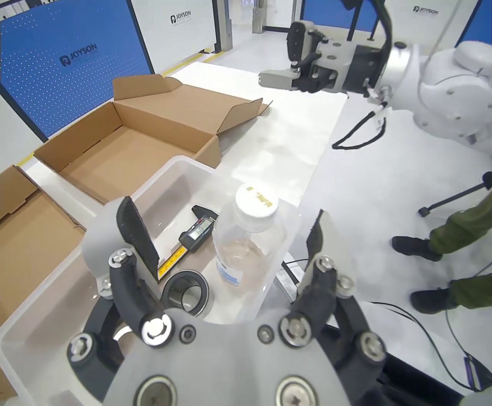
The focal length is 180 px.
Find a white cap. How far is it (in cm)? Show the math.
Location: (256, 203)
Opposite edges: (254, 231), (258, 184)
Span in pixels = √((258 - 254)² + (231 - 184)²) = 47 px
Physical span ≈ 3.2 cm
Depth = focal length × physical span / span in pixels = 180 × 3.2 / 47 = 12.3 cm
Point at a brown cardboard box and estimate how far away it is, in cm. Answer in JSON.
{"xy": [158, 118], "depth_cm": 40.2}
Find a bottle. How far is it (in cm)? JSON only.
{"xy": [248, 234], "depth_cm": 13.9}
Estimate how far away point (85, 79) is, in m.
1.791
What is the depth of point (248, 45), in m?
3.318
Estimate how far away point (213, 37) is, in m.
3.169
